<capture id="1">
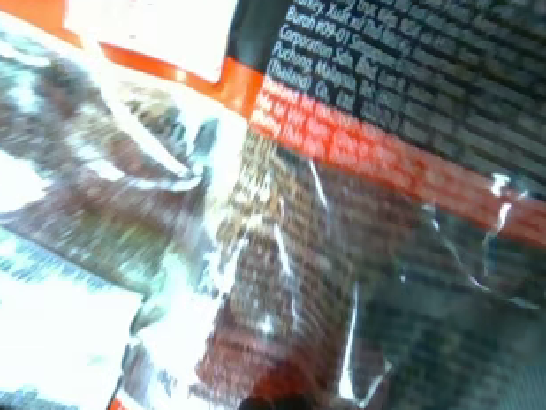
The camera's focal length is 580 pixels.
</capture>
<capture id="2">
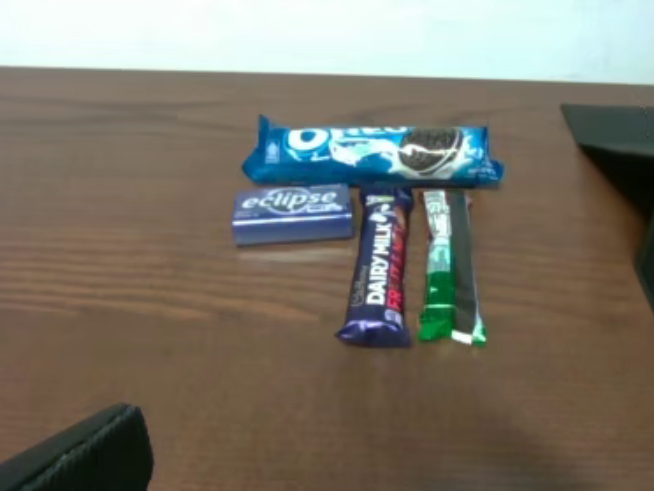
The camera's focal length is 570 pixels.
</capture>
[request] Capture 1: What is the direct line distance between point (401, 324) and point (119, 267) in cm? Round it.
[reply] approx. 5 centimetres
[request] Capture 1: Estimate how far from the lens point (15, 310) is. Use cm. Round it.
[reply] approx. 10 centimetres
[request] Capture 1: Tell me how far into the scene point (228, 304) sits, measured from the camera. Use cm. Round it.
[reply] approx. 10 centimetres
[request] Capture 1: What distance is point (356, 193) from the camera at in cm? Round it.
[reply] approx. 9 centimetres
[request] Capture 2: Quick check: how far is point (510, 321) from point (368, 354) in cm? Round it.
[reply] approx. 9 centimetres
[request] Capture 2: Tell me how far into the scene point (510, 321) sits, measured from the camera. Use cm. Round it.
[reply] approx. 33 centimetres
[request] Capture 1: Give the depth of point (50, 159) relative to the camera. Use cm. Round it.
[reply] approx. 9 centimetres
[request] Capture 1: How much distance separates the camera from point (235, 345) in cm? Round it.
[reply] approx. 10 centimetres
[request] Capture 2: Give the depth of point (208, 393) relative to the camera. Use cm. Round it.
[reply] approx. 30 centimetres
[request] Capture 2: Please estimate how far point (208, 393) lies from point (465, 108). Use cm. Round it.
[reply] approx. 37 centimetres
